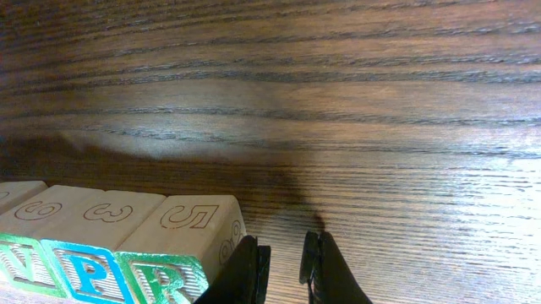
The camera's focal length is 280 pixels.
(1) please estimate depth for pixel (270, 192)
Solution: It's 3.8 in away.
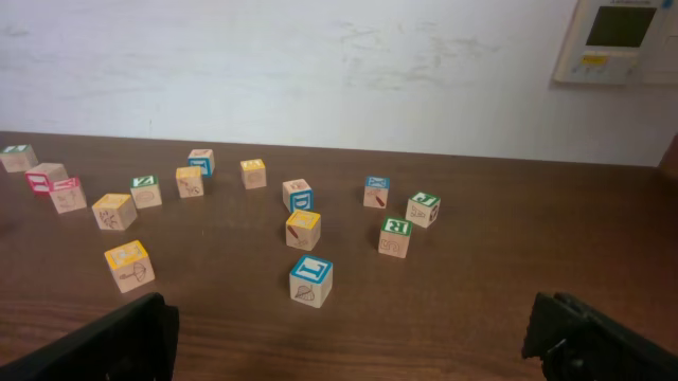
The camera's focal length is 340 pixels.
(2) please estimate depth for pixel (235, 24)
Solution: It's 21.5 in away.
